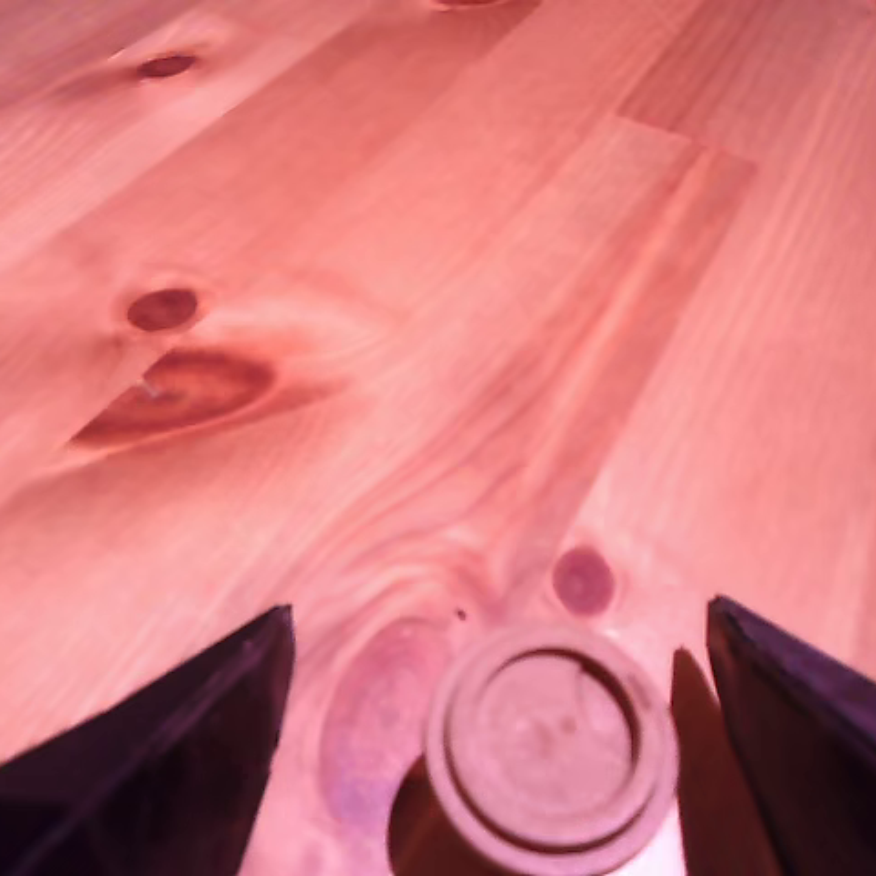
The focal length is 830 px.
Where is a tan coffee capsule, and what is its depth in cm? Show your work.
Pixel: (550, 729)
Endpoints: (426, 750), (676, 750)
Apparent size = 676 − 426 = 250 px
Real size ≈ 2.9 cm
Distance from the camera = focal length × real size ÷ apparent size = 830 × 2.9 ÷ 250 = 9.6 cm
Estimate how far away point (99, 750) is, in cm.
8.9
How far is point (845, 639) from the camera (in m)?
0.142
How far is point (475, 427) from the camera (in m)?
0.167
